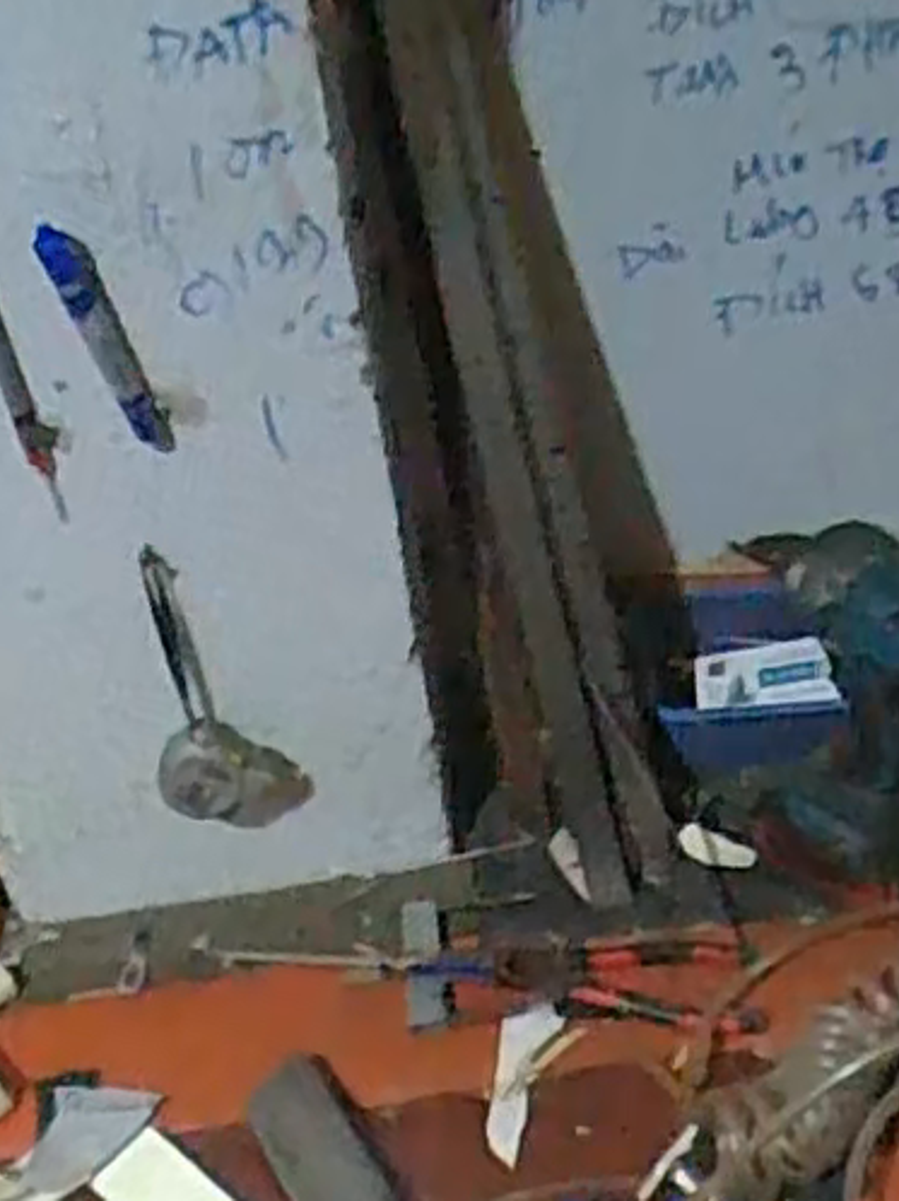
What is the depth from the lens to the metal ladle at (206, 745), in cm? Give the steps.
Edges: (139, 552), (305, 804)
True size parallel to the image plane ≈ 19.4 cm
Size in the image = √((305 - 139)² + (804 - 552)²) = 302 px
Focal length ≈ 1430 px
Depth = focal length · true size / size in the image = 1430 · 19.4 / 302 = 91.9 cm
